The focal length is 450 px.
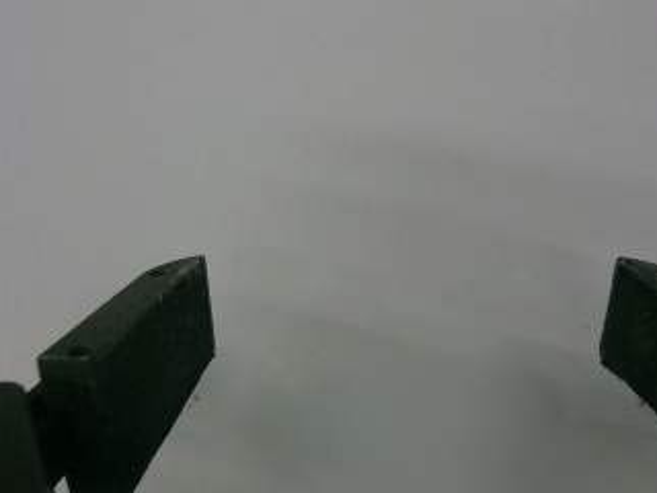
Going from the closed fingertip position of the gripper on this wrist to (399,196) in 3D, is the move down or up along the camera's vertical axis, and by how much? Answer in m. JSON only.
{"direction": "up", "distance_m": 0.023}

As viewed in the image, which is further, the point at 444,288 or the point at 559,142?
the point at 559,142

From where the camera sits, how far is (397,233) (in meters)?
0.137

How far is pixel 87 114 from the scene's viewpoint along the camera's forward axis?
0.176m

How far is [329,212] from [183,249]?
0.046 metres

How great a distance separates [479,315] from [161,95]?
143 mm

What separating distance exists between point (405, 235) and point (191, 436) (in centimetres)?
7.9

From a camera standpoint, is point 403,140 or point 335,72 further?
point 335,72

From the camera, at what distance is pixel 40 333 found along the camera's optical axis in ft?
0.427

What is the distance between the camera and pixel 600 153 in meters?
0.146

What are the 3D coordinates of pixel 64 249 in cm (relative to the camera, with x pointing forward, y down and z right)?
(14.4, 0.1, -8.0)

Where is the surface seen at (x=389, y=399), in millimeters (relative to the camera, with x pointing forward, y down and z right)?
(112, 39, 16)

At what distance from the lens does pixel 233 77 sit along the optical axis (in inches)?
7.11

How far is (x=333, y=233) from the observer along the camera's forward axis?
139mm

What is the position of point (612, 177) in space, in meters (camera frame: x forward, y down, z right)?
(0.140, -0.023, 0.095)

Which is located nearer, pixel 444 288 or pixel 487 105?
pixel 444 288

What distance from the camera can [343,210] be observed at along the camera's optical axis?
0.468 feet

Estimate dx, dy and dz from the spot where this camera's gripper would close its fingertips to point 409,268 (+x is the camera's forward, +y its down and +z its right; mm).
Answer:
(19, 0, 5)

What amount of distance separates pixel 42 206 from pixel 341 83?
4.44 inches

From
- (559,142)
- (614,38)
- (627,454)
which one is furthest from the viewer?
(614,38)

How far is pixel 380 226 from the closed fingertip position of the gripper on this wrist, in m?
0.030

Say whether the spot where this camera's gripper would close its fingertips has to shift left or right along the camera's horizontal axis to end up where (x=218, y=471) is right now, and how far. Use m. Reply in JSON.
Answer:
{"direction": "left", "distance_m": 0.044}

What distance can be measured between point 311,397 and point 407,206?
6.5 cm

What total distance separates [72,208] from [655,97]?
211 millimetres

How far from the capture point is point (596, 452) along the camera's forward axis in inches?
3.96

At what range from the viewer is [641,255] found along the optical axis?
125 mm

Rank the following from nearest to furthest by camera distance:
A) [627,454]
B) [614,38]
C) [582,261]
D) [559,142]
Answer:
[627,454] → [582,261] → [559,142] → [614,38]
